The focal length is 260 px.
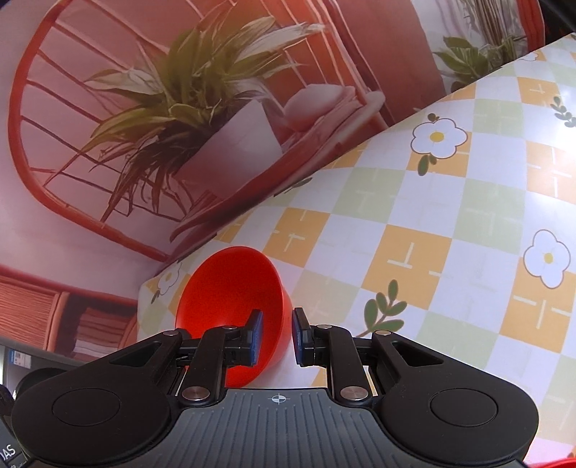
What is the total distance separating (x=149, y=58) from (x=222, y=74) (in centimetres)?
8.1

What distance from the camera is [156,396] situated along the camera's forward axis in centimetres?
5.2

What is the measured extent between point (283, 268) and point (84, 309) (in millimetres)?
399

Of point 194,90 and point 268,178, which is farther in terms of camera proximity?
point 268,178

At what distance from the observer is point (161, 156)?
28.6cm

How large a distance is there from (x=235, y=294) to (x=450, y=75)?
1.451ft

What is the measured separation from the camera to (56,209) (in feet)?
0.82

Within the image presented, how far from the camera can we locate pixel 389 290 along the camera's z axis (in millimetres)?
183

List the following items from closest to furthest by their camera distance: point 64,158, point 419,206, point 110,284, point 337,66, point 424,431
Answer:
point 424,431
point 419,206
point 64,158
point 337,66
point 110,284

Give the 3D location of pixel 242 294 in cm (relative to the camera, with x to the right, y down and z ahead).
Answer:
(-2.5, 3.3, 20.4)

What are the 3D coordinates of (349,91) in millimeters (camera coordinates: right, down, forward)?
(98, -211, 301)

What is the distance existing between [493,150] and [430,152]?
2.45 inches

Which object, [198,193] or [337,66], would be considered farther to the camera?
[198,193]

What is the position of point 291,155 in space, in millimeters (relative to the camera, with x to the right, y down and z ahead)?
(22, -127, 340)

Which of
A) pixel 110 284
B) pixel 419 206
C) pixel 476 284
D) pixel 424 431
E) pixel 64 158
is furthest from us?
pixel 110 284

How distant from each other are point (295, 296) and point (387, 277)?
8.0 centimetres

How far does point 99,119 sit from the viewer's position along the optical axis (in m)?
0.21

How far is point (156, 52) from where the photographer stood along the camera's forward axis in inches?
7.38

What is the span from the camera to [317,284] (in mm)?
221

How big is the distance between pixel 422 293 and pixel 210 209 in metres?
0.30

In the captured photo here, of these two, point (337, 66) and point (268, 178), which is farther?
point (268, 178)

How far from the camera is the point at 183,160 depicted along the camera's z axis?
0.30 meters

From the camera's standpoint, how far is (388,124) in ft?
1.12
